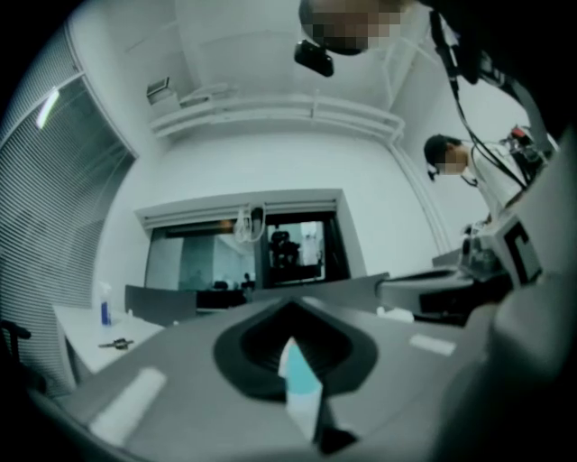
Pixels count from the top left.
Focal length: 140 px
farther of the point at (339, 189) and the point at (210, 129) - The point at (210, 129).
farther of the point at (184, 213) and the point at (188, 249) - The point at (188, 249).
farther of the point at (255, 155) and the point at (313, 295) - The point at (255, 155).
